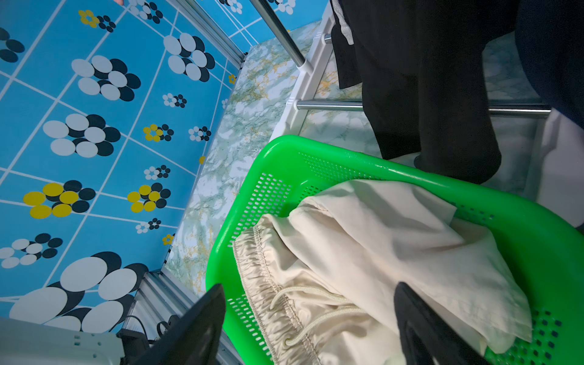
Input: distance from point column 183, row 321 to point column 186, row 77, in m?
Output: Roughly 0.741 m.
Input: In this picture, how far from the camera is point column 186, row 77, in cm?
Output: Roughly 64.0 cm.
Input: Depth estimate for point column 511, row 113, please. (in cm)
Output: Roughly 23.9 cm.
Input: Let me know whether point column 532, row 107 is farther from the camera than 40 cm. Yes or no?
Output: No.
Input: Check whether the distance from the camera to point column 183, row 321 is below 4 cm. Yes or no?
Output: No.
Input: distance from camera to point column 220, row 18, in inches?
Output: Roughly 24.8 in.
